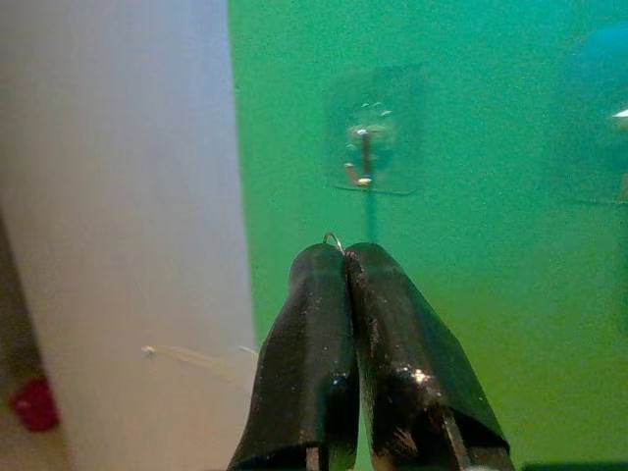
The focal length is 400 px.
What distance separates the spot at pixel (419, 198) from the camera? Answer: 16.8 cm
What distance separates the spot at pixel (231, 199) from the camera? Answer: 27.2 cm
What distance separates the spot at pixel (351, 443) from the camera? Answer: 6.5 cm
